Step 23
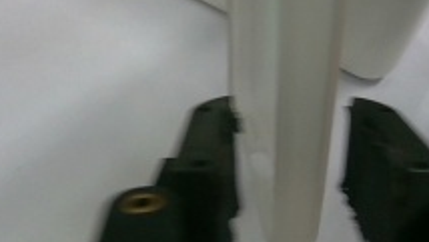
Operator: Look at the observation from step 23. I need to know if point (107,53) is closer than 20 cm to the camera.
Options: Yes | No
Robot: No
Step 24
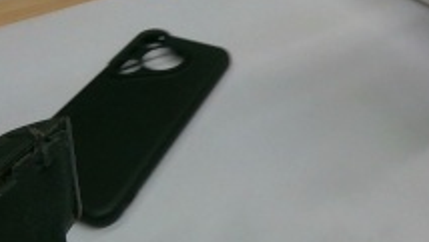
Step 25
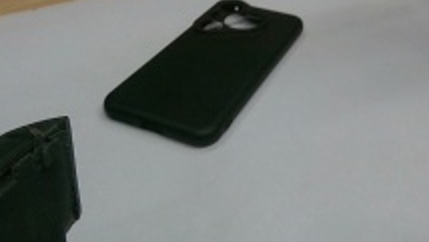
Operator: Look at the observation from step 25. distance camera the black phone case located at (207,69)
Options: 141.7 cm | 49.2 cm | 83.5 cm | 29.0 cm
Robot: 29.0 cm
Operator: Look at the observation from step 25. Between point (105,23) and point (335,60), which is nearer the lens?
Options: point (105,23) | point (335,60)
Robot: point (335,60)
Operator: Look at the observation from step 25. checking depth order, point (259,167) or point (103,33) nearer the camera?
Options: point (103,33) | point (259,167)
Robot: point (259,167)
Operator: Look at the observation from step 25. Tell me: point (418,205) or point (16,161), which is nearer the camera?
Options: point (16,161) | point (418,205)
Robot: point (16,161)
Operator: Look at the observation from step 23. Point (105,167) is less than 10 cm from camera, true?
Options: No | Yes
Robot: No
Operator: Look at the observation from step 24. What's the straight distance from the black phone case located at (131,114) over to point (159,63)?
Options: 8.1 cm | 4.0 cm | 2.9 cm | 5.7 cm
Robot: 5.7 cm
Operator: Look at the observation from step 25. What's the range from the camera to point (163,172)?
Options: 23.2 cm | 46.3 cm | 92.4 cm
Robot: 23.2 cm
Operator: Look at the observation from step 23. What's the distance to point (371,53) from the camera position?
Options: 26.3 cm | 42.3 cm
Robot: 26.3 cm
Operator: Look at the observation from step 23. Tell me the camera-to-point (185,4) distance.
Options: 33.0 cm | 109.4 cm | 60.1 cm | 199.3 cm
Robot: 33.0 cm
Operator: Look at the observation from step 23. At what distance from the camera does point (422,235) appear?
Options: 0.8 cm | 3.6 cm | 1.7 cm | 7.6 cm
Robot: 7.6 cm
